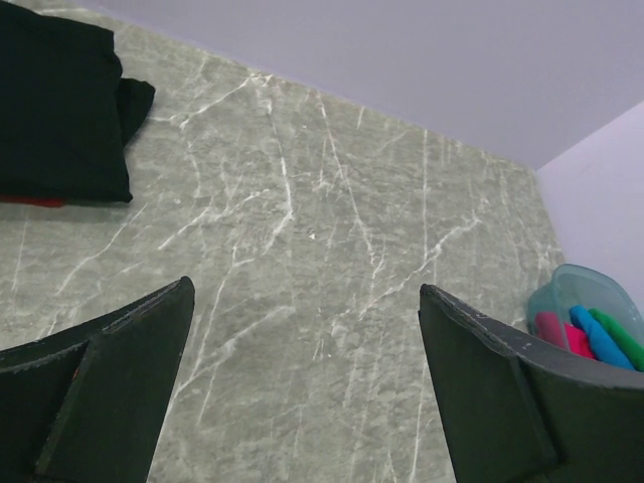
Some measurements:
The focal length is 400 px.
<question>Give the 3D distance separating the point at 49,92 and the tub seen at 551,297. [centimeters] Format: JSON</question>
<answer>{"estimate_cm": 71.7}</answer>
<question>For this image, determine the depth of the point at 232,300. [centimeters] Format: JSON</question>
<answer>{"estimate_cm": 44.2}</answer>
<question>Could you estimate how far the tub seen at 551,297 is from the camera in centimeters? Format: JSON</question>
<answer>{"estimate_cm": 62.4}</answer>
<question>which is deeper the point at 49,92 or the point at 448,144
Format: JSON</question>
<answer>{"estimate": "point at 448,144"}</answer>
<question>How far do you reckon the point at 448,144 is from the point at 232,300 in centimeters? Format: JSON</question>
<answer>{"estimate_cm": 56.8}</answer>
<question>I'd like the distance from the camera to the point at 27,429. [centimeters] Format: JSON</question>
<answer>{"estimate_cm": 6.7}</answer>
